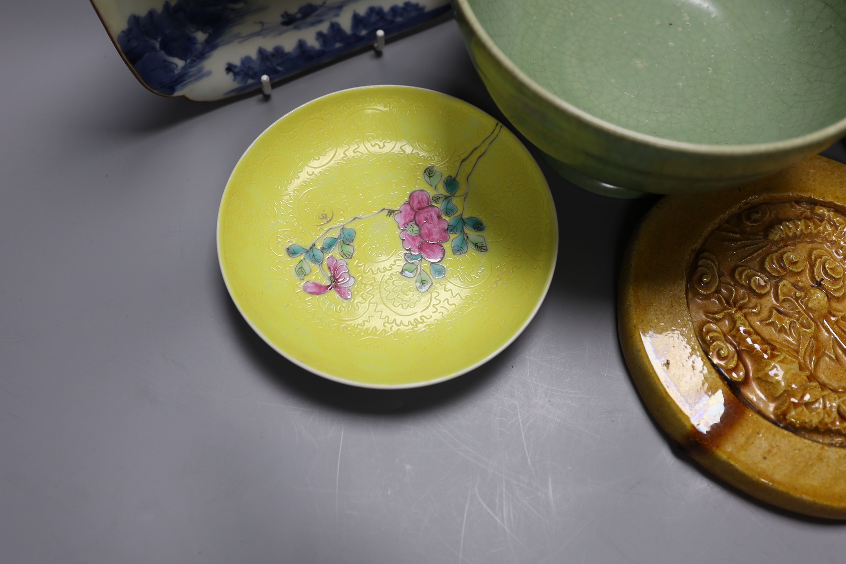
Operator: Camera distance of the yellow porcelain dish at (387, 236)? Roughly is fine.
Robot: 14 inches
Operator: please estimate depth for the rim of yellow dish at (367, 384)
Roughly is fine.
Robot: 12 inches
Operator: Tell me the distance from the viewpoint to point (440, 235). Roughly is fine.
Robot: 14 inches
Operator: Estimate how far the rim of yellow dish at (367, 384) lies from the yellow porcelain dish at (387, 236) in the physical scene. Roughly is fine.
Robot: 3 inches
Operator: Camera distance of point (521, 177)? Roughly is fine.
Robot: 14 inches
